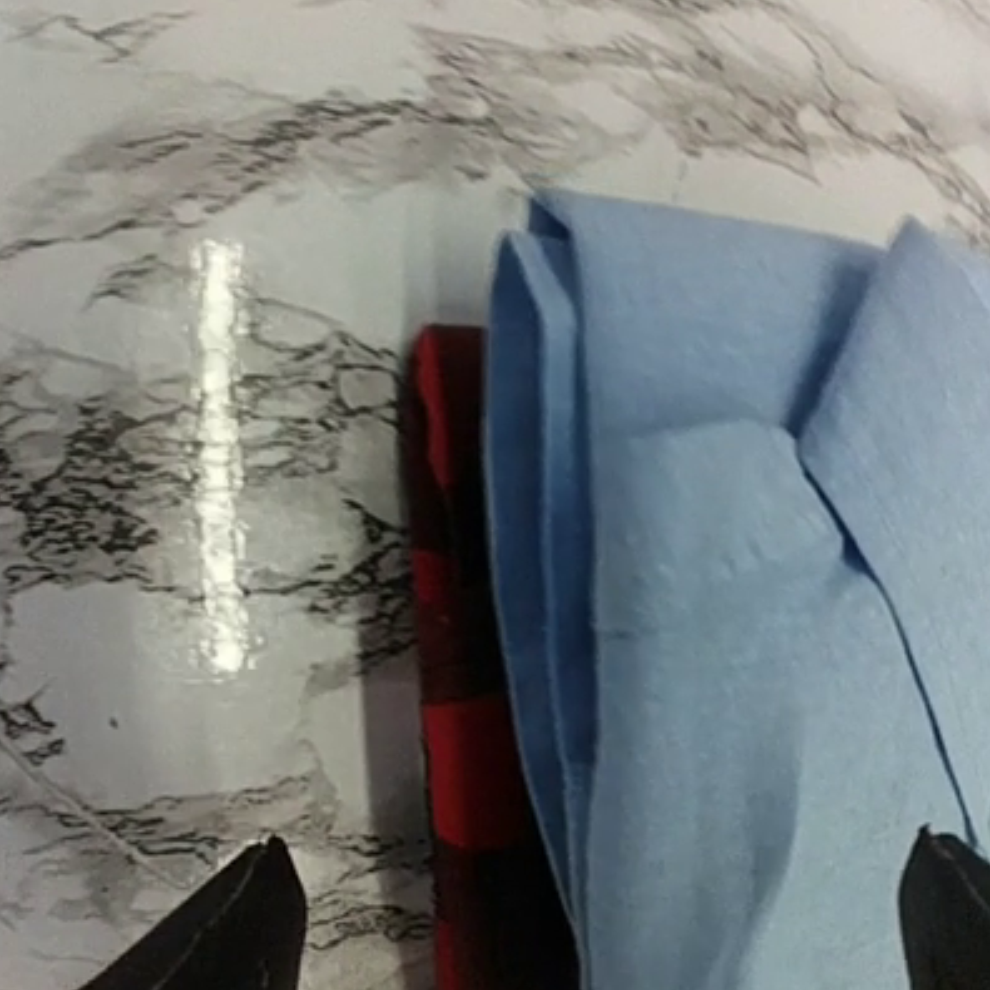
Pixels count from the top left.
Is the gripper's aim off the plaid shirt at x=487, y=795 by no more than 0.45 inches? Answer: no
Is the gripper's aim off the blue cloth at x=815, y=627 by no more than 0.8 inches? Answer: no
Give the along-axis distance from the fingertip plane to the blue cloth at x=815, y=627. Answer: To be level with the blue cloth at x=815, y=627, the gripper must still advance 1.4 inches.
